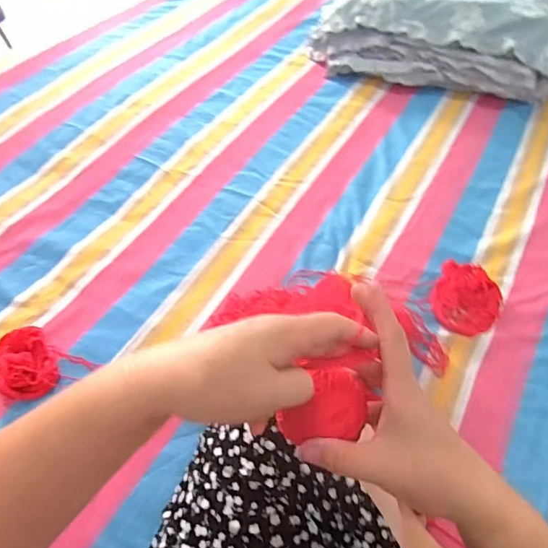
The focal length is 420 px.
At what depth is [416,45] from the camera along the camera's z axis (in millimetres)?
971

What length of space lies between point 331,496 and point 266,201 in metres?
0.536

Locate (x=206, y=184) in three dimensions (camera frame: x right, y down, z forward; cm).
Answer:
(-13.2, -17.7, 83.7)

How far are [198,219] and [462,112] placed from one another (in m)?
0.680

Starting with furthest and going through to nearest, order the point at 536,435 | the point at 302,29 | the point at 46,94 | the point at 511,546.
the point at 302,29 > the point at 46,94 > the point at 536,435 > the point at 511,546

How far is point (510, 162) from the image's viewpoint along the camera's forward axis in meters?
0.897

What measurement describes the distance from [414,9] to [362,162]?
415mm

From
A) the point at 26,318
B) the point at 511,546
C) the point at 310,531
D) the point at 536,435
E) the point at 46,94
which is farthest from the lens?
the point at 46,94

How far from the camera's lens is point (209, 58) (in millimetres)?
1092

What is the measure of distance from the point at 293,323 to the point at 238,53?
3.472ft

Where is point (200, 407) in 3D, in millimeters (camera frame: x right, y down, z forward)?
(-39, 72, 234)

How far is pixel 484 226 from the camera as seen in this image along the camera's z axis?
0.789m

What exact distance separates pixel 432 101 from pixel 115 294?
841mm

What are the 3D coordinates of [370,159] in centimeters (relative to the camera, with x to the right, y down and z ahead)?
(20.6, -24.4, 88.7)

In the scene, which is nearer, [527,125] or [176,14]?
[527,125]

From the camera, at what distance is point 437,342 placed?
0.656 metres

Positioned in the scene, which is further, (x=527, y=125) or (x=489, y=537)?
(x=527, y=125)

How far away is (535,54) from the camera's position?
35.74 inches

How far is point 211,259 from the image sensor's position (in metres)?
0.738

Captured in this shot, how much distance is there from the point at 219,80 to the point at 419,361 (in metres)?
0.809

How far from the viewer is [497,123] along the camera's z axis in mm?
975

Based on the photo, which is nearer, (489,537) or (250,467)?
(489,537)

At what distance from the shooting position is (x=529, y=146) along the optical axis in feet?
3.055
